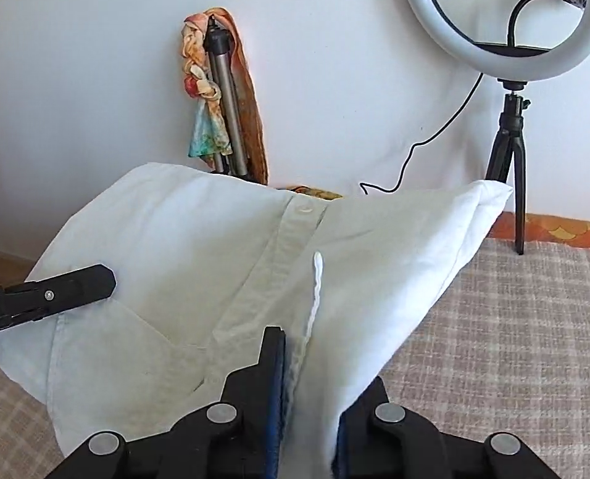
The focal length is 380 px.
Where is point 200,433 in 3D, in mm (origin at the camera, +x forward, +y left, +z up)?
(71, 20, -41)

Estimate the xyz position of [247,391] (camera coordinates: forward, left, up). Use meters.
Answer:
(0.088, 0.012, -0.037)

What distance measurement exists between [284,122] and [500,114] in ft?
0.986

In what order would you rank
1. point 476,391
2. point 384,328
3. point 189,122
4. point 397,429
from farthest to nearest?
point 189,122
point 476,391
point 384,328
point 397,429

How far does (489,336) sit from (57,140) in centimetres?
91.2

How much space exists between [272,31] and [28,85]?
2.088 feet

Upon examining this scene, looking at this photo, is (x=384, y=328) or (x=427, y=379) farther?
(x=427, y=379)

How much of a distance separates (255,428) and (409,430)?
0.109ft

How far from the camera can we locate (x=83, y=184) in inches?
31.27

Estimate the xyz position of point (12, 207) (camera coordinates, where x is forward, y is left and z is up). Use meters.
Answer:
(1.020, 0.952, 0.110)

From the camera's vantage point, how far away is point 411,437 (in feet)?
0.226

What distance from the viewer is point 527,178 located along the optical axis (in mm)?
454

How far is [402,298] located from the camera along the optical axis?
10.4 centimetres

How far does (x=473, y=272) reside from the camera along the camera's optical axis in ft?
1.359

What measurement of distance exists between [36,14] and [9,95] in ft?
0.883

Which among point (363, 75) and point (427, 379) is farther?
point (363, 75)

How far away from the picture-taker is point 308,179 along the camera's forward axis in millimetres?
582

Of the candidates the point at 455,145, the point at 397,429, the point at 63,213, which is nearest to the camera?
the point at 397,429

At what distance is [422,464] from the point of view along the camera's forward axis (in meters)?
0.061

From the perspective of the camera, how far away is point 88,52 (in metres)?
0.572

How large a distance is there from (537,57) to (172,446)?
432 millimetres

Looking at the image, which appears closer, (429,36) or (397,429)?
(397,429)

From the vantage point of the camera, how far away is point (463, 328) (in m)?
0.352
